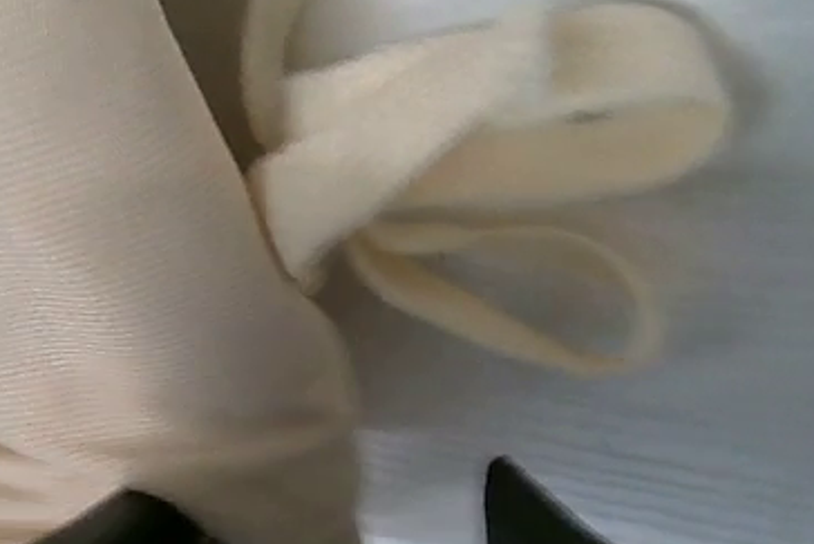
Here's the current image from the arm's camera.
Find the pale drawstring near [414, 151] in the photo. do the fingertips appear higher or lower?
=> lower
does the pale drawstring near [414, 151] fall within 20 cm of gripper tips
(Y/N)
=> Y
